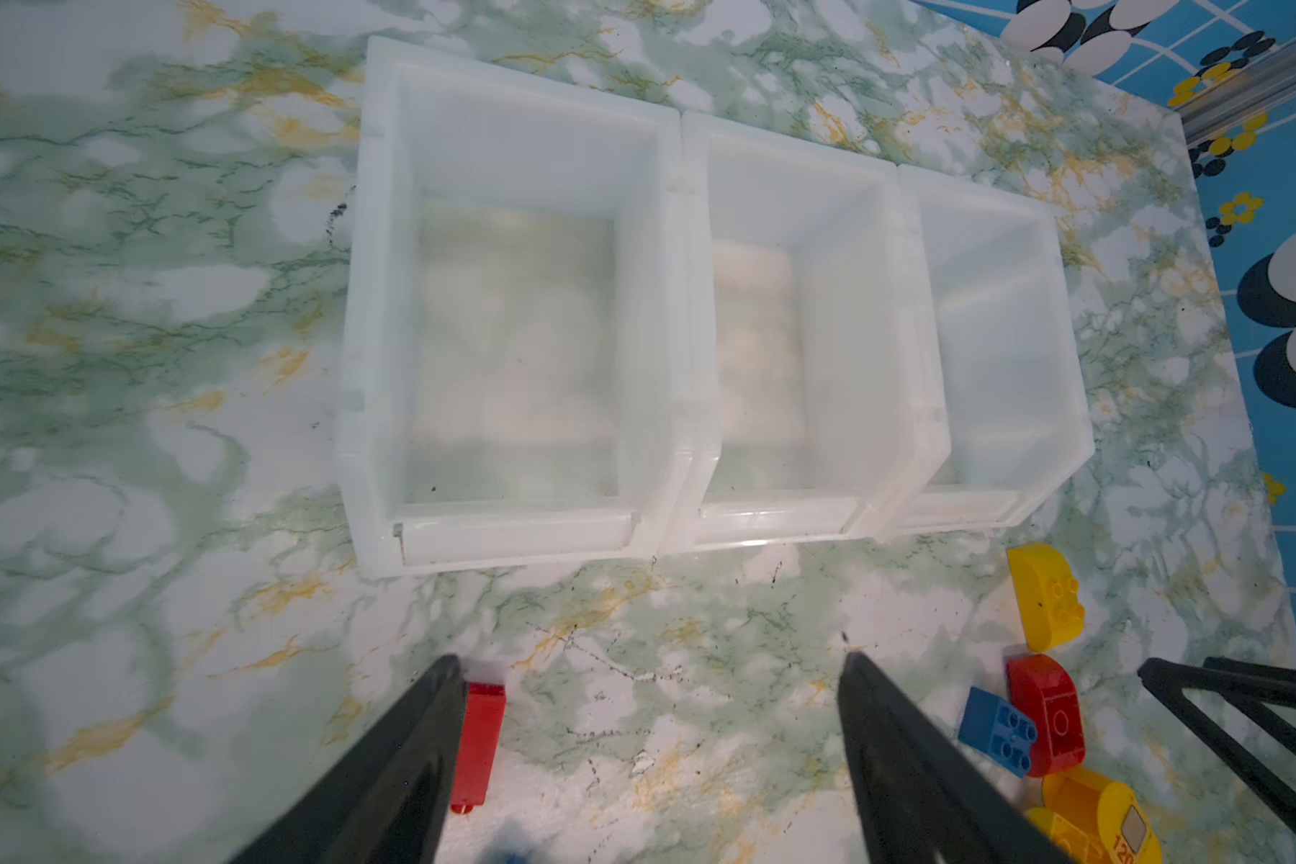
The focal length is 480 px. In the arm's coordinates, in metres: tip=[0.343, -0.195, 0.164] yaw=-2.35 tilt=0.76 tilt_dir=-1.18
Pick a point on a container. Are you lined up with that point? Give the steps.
Container: pixel (516, 424)
Where the gripper would land if lowered straight down: (535, 583)
Error right in the picture ≈ -0.013 m
Error up in the picture ≈ 0.071 m
Picture right, in the arm's axes = (cos(yaw), sin(yaw)) = (cos(-2.35), sin(-2.35)) = (-0.703, -0.711)
Picture up, in the arm's axes = (-sin(yaw), cos(yaw)) = (0.711, -0.703)
Move = error right × picture right + error up × picture up = -0.013 × (-0.703, -0.711) + 0.071 × (0.711, -0.703) = (0.060, -0.041) m
Target = tip + move = (0.343, -0.195) + (0.060, -0.041) = (0.403, -0.236) m
Distance to move = √(0.060² + (-0.041)²) = 0.073 m
Lined up (within 0.02 m)? 0.073 ≥ 0.02, so no
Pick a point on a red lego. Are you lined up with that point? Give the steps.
Red lego: pixel (1040, 682)
Where the gripper would land if lowered straight down: (535, 583)
Error right in the picture ≈ 0.309 m
Error up in the picture ≈ -0.068 m
Picture right, in the arm's axes = (cos(yaw), sin(yaw)) = (cos(-2.35), sin(-2.35)) = (-0.703, -0.711)
Picture up, in the arm's axes = (-sin(yaw), cos(yaw)) = (0.711, -0.703)
Move = error right × picture right + error up × picture up = 0.309 × (-0.703, -0.711) + (-0.068) × (0.711, -0.703) = (-0.266, -0.172) m
Target = tip + move = (0.343, -0.195) + (-0.266, -0.172) = (0.077, -0.367) m
Distance to move = √((-0.266)² + (-0.172)²) = 0.317 m
Lined up (within 0.02 m)? 0.317 ≥ 0.02, so no
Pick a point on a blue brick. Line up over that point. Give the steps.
Blue brick: pixel (996, 730)
Where the gripper would land if lowered straight down: (535, 583)
Error right in the picture ≈ 0.270 m
Error up in the picture ≈ -0.089 m
Picture right, in the arm's axes = (cos(yaw), sin(yaw)) = (cos(-2.35), sin(-2.35)) = (-0.703, -0.711)
Picture up, in the arm's axes = (-sin(yaw), cos(yaw)) = (0.711, -0.703)
Move = error right × picture right + error up × picture up = 0.270 × (-0.703, -0.711) + (-0.089) × (0.711, -0.703) = (-0.253, -0.129) m
Target = tip + move = (0.343, -0.195) + (-0.253, -0.129) = (0.090, -0.324) m
Distance to move = √((-0.253)² + (-0.129)²) = 0.284 m
Lined up before moving (within 0.02 m)? 0.284 ≥ 0.02, so no
